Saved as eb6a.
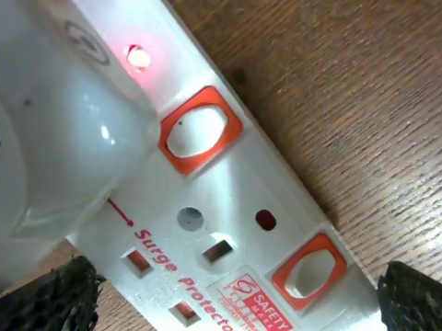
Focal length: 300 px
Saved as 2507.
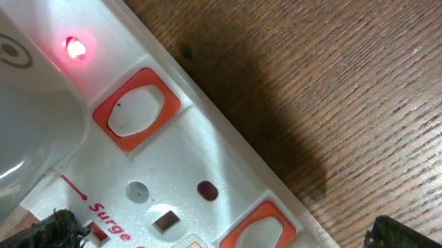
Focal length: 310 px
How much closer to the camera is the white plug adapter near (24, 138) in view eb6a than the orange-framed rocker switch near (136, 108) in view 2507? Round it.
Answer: 4cm
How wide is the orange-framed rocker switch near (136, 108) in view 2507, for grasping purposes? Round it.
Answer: 2cm
